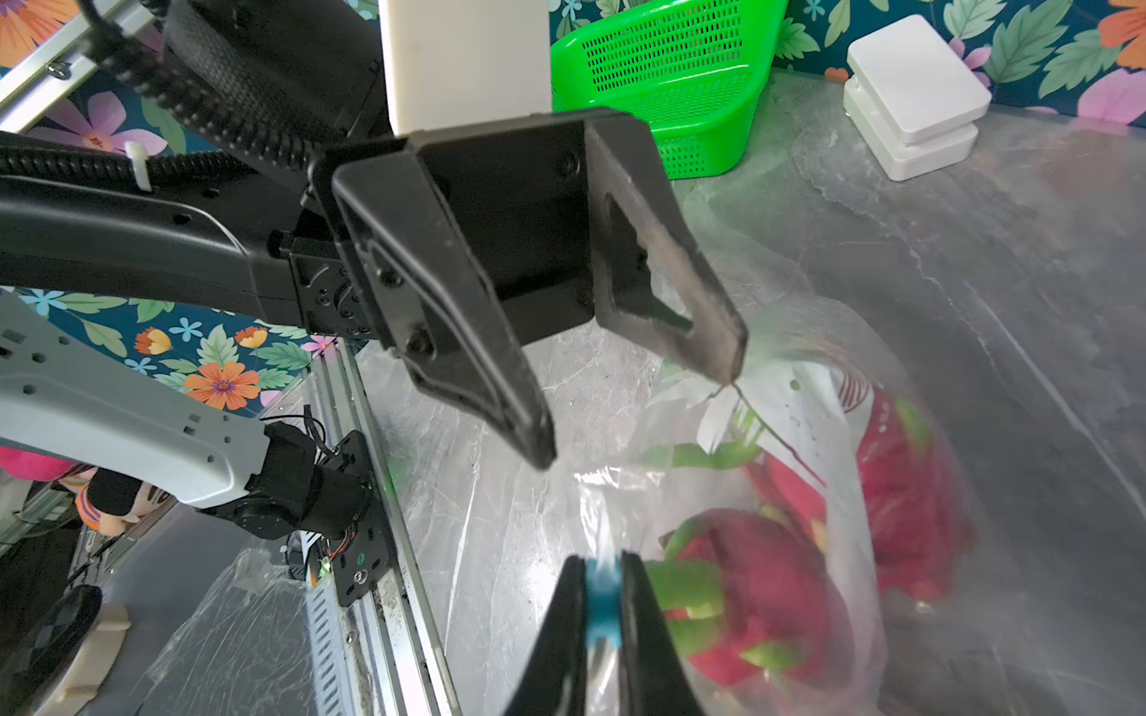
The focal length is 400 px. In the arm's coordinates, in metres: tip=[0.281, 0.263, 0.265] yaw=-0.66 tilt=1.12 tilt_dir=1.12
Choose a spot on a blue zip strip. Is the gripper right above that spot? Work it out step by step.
Blue zip strip: at (601, 619)
Spot straight below the gripper: (733, 628)
Error right in the picture ≈ 0.010 m (measured in the arm's xy plane; from this camera angle, the point appears left of the landing spot)
Error up in the picture ≈ -0.009 m (measured in the arm's xy plane; from this camera angle, the point appears above the landing spot)
Picture right, in the arm's axes = (cos(yaw), sin(yaw)) = (cos(-0.66), sin(-0.66)) = (0.790, -0.613)
Picture up, in the arm's axes = (-sin(yaw), cos(yaw)) = (0.613, 0.790)
Move = error right × picture right + error up × picture up = 0.010 × (0.790, -0.613) + (-0.009) × (0.613, 0.790) = (0.002, -0.013) m
Target = tip + move = (0.281, 0.263) + (0.002, -0.013) = (0.283, 0.250) m
Length of the move = √(0.002² + (-0.013)²) = 0.013 m
Lined up (within 0.02 m)? 0.013 < 0.02, so yes
